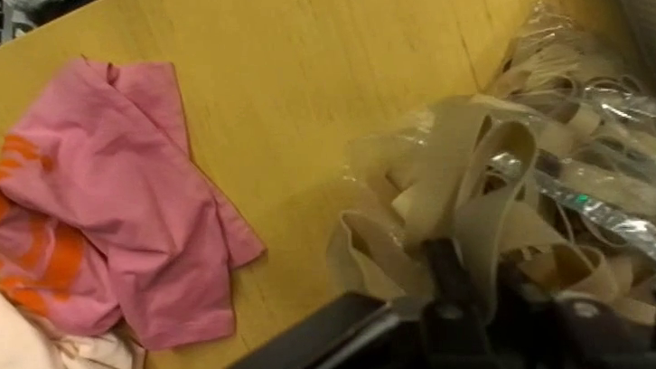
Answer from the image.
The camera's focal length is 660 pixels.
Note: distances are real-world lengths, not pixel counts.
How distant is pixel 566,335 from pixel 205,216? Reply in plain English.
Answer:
The estimated distance from pixel 566,335 to pixel 205,216 is 15.4 in.
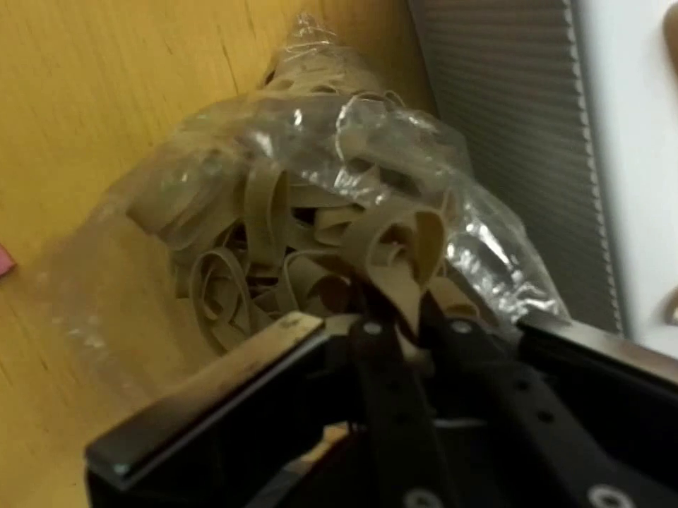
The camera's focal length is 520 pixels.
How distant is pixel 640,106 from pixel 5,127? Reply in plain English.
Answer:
The estimated distance from pixel 640,106 to pixel 5,127 is 13.3 in.
